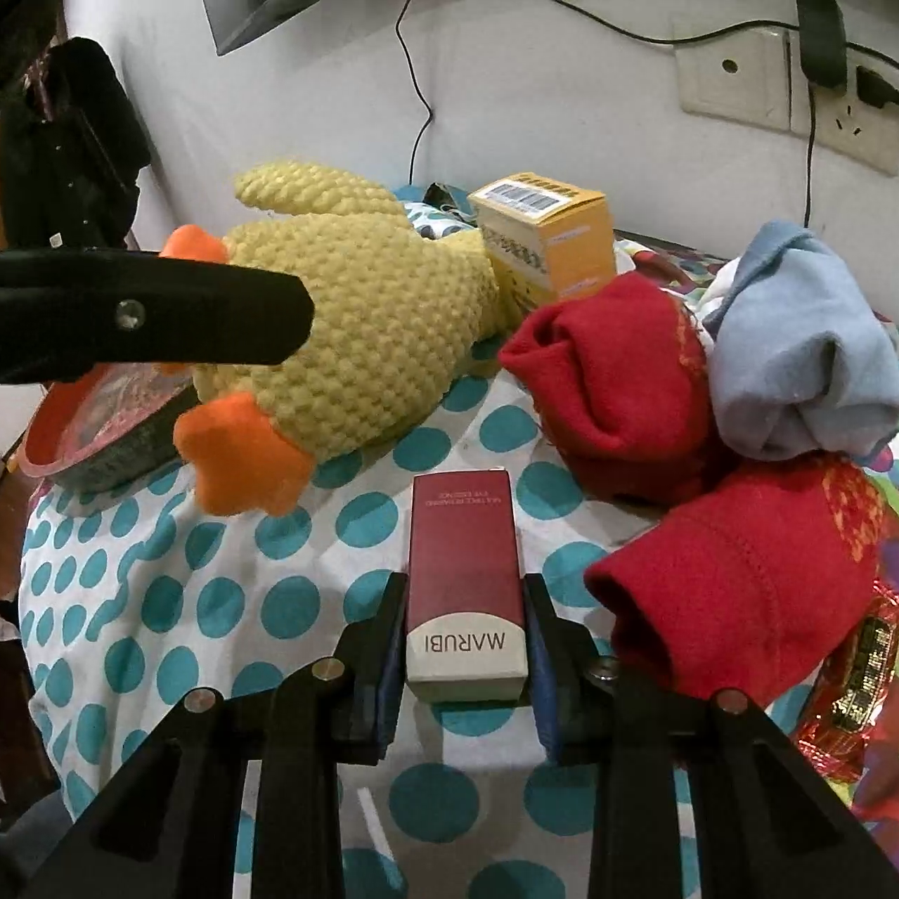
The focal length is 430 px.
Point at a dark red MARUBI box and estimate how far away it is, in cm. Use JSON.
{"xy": [463, 563], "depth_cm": 10.9}
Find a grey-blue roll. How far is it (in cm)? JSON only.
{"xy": [804, 352], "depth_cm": 6.8}
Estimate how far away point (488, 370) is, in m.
0.206
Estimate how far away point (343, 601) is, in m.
0.140
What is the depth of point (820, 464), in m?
0.087
